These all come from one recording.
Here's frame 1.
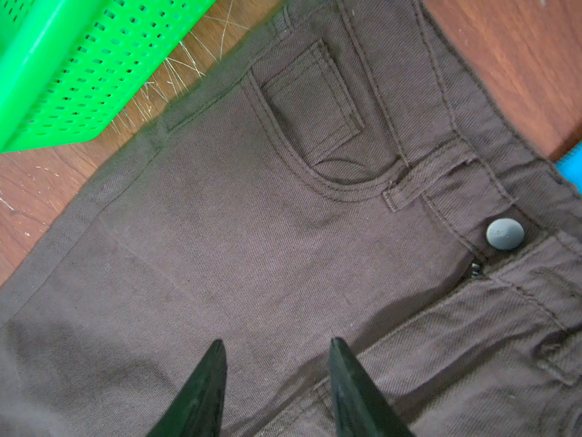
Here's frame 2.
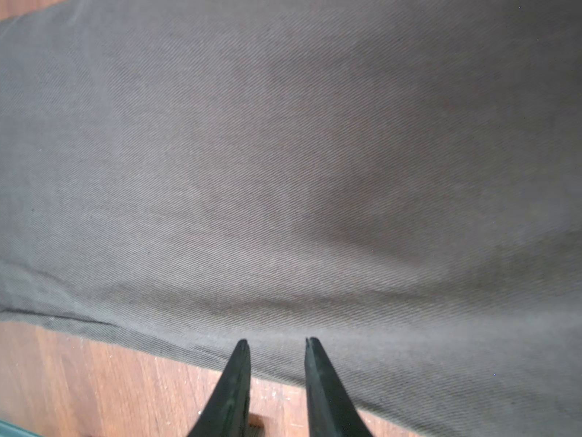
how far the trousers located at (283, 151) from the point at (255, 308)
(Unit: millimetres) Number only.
91
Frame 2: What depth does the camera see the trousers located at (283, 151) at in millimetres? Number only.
134
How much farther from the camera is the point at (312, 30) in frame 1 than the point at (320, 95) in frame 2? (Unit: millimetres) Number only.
31
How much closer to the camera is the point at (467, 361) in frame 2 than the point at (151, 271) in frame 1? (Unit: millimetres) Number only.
82
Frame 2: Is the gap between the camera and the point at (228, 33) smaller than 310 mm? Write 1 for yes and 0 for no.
1
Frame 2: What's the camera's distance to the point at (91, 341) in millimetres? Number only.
219
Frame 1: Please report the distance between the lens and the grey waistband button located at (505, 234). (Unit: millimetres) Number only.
138
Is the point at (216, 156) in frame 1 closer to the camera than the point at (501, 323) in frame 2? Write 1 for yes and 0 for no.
0
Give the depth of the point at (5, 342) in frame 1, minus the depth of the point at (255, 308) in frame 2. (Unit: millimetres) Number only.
109
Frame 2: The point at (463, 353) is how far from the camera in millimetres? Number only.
126
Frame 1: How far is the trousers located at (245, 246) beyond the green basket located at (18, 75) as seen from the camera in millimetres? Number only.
98
